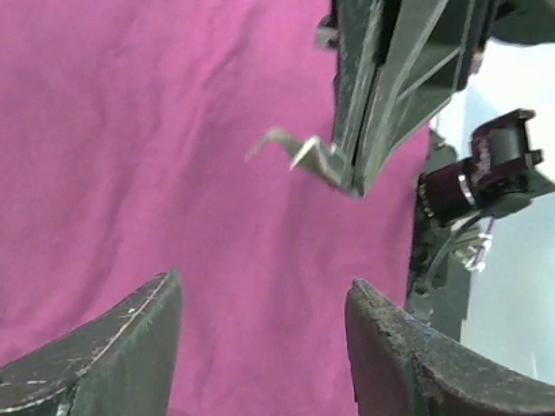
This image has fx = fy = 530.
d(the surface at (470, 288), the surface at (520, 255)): 14.3 cm
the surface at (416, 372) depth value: 8.2 cm
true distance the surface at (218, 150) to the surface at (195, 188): 4.5 cm
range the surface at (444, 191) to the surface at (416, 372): 51.5 cm
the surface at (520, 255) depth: 71.3 cm
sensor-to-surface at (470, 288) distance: 61.6 cm
